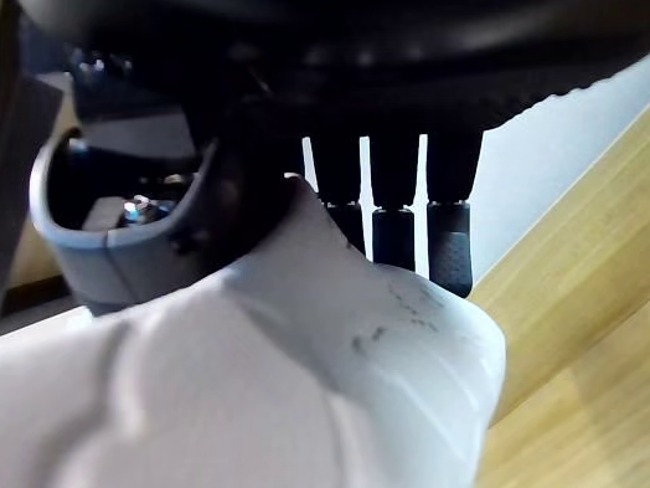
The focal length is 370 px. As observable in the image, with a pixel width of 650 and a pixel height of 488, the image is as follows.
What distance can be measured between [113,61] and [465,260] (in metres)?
0.10

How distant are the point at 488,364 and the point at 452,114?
0.187 feet

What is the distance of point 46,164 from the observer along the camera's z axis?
0.07 metres

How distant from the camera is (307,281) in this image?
6.8 centimetres

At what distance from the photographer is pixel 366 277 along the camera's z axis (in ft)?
0.25

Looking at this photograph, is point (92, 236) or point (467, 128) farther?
point (467, 128)

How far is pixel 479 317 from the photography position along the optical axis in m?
0.10

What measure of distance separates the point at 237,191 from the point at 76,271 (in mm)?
28

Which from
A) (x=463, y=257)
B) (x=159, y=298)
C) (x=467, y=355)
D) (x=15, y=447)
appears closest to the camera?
(x=15, y=447)

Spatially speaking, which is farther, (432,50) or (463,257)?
(463,257)

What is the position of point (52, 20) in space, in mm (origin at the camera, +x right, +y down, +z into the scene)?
(-33, -28, 47)

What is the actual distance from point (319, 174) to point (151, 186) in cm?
5.5

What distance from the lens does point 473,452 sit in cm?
6.9

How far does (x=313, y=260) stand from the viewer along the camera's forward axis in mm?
71

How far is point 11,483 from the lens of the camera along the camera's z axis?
0.04 metres

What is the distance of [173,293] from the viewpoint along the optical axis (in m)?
0.06

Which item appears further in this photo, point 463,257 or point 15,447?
point 463,257

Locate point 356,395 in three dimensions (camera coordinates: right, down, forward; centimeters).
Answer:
(0.5, 2.4, 6.0)

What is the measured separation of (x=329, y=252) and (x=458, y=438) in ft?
0.14

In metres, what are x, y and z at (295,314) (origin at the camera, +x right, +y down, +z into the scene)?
(-0.005, 0.012, 0.063)

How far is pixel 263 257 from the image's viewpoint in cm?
6.7

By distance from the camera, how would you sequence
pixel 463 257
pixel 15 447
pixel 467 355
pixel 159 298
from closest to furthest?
pixel 15 447, pixel 159 298, pixel 467 355, pixel 463 257

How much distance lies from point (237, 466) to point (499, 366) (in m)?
0.07
